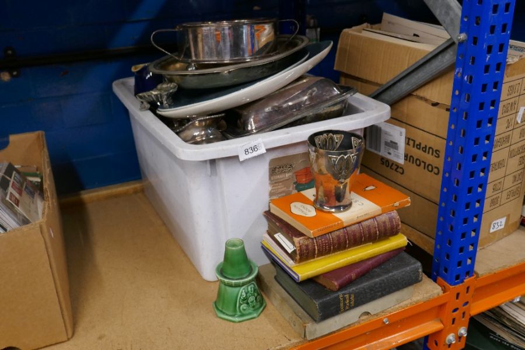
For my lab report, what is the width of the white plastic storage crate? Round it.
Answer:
0.4 m.
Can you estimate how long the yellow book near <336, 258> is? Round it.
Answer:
0.2 m.
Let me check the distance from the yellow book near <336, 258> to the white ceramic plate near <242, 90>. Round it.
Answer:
0.3 m.
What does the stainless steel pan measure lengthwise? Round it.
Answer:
0.3 m.
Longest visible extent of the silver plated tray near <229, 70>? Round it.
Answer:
0.3 m.
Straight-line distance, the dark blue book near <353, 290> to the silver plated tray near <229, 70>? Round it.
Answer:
0.5 m.
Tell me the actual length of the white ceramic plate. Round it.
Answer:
0.3 m.
